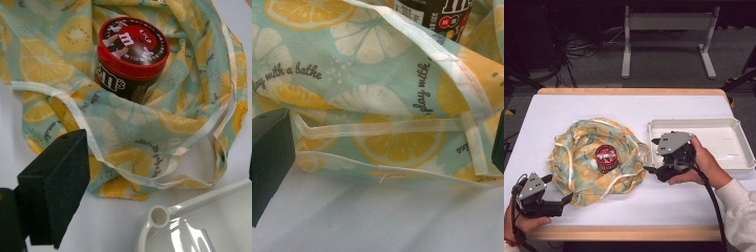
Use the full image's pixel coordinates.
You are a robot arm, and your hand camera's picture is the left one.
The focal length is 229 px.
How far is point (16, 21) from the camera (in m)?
0.195
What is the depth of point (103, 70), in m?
0.203
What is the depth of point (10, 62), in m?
0.198
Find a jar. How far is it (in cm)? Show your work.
Pixel: (131, 52)
Endpoints: (98, 43), (162, 71)
Apparent span = √((162 - 98)² + (71 - 43)²) = 70 px
Physical span ≈ 5.8 cm
Depth = focal length × physical span / apparent span = 229 × 5.8 / 70 = 19.0 cm
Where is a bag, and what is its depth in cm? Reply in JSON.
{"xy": [48, 58], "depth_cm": 19.5}
